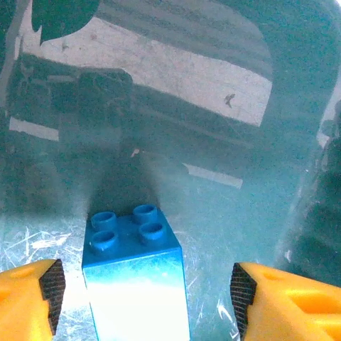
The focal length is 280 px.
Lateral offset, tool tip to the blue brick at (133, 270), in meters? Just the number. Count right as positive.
-0.005

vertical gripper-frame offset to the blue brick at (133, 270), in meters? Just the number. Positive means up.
0.008

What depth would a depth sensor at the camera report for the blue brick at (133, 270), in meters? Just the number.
0.086

